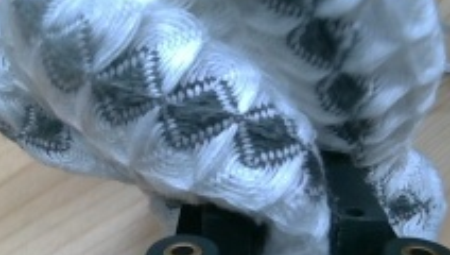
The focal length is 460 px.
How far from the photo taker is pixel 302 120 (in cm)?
8.2

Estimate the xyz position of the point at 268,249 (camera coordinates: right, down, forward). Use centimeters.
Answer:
(0.8, 2.1, 8.0)

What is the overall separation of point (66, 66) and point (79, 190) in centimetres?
9.2

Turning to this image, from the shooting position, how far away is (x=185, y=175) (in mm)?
78

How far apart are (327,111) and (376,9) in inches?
0.80

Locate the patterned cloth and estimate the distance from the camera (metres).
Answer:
(205, 60), 0.078 metres

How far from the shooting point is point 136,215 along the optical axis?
0.152 m

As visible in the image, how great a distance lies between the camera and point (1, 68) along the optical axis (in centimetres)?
8.9

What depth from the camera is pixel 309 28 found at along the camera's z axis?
82mm

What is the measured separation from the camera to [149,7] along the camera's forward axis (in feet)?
0.258

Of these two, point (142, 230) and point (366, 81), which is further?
point (142, 230)

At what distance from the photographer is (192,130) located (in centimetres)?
7.7

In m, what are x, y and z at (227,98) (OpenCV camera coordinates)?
(0.001, -0.005, 0.077)

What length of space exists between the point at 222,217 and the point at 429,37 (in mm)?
52

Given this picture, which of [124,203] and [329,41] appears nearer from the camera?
[329,41]

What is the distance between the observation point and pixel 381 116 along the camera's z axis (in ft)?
0.298

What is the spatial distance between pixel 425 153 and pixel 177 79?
0.112m
